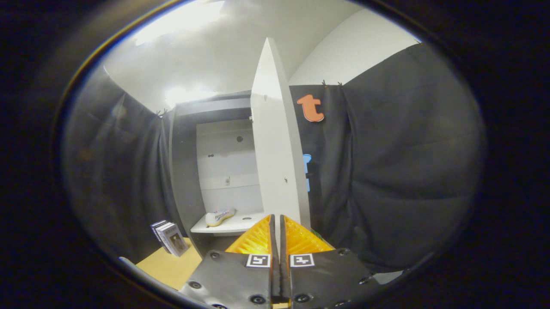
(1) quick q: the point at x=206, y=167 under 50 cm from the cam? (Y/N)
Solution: N
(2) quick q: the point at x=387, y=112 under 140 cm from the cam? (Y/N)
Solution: Y
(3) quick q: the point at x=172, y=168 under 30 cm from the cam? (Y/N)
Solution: N
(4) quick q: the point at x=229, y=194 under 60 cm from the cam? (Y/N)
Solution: N
